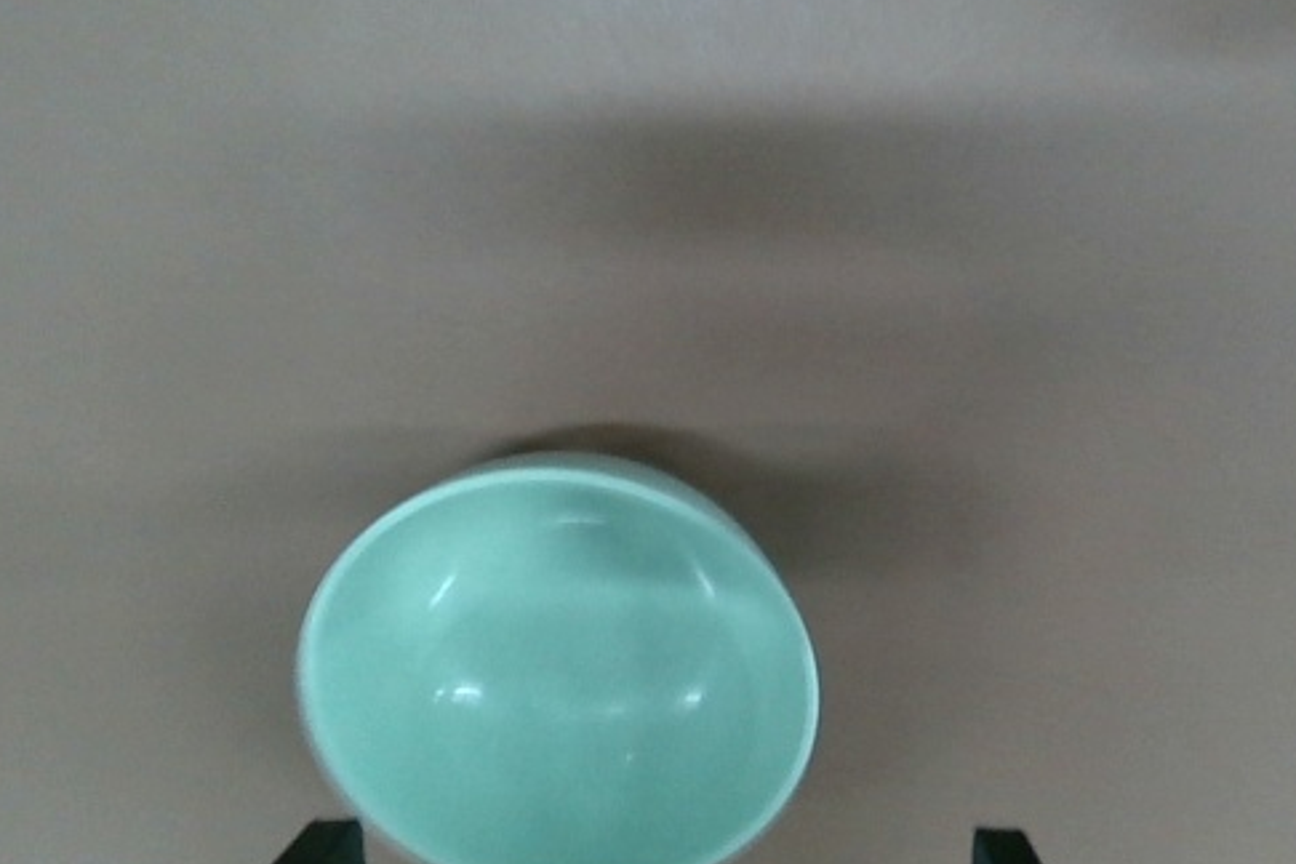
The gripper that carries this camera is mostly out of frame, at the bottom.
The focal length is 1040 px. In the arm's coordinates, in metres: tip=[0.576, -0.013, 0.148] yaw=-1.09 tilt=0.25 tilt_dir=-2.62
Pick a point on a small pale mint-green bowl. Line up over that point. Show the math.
Small pale mint-green bowl: at (558, 668)
Spot straight below the gripper: (697, 489)
Gap right in the image ≈ -0.043 m
Gap up in the image ≈ -0.054 m
Image right, in the arm's axes = (cos(yaw), sin(yaw)) = (cos(-1.09), sin(-1.09)) = (0.462, -0.887)
Image up, in the arm's axes = (-sin(yaw), cos(yaw)) = (0.887, 0.462)
Move = gap right · image right + gap up · image up = -0.043 · (0.462, -0.887) + (-0.054) · (0.887, 0.462) = (-0.068, 0.013) m
Goal = tip + move = (0.576, -0.013) + (-0.068, 0.013) = (0.508, 0.000) m
Length of the move = √((-0.068)² + 0.013²) = 0.069 m
Lined up before the move (within 0.02 m)? 0.069 ≥ 0.02, so no
